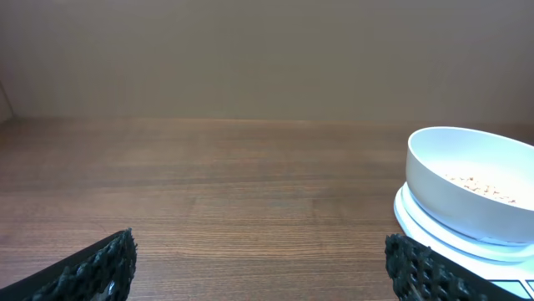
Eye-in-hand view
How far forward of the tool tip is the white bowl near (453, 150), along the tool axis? 257 mm.
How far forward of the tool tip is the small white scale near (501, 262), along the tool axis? 122 mm.
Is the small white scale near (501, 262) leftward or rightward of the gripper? Right.
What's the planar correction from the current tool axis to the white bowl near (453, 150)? Right by 251 mm / down by 87 mm.
